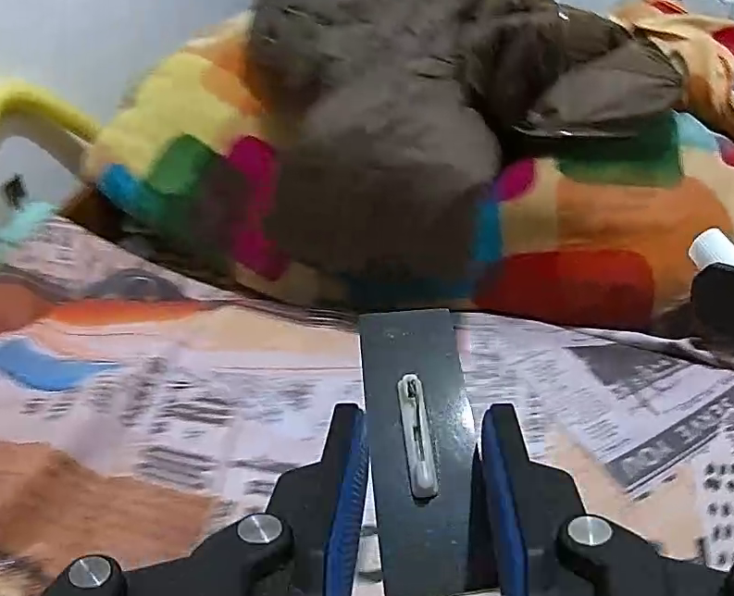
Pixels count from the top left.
- farthest of point (397, 593) and point (36, 120): Point (36, 120).
- farthest of the colourful blanket at (612, 230) and the flat dark card at (422, 462): The colourful blanket.
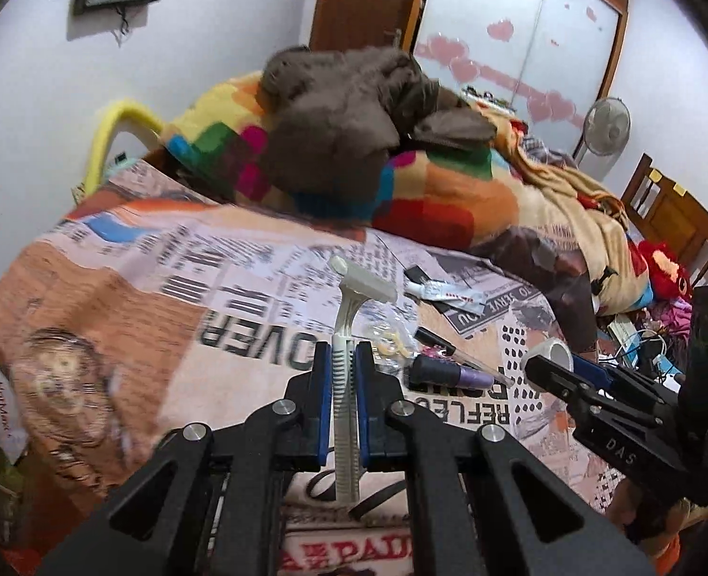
- farthest of the brown jacket at (344, 124) and the colourful patchwork blanket at (439, 200): The colourful patchwork blanket.
- farthest of point (460, 453) and point (269, 298): Point (269, 298).
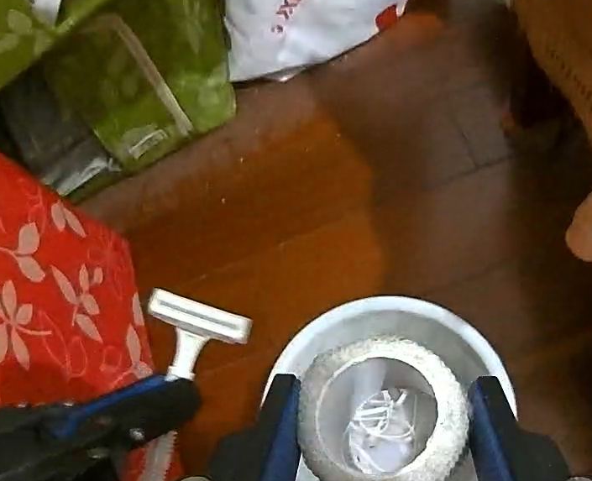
- farthest of point (232, 348) and the red flowered box at (33, 281): Point (232, 348).
- farthest of point (111, 467) and the white tape roll at (383, 433): Point (111, 467).
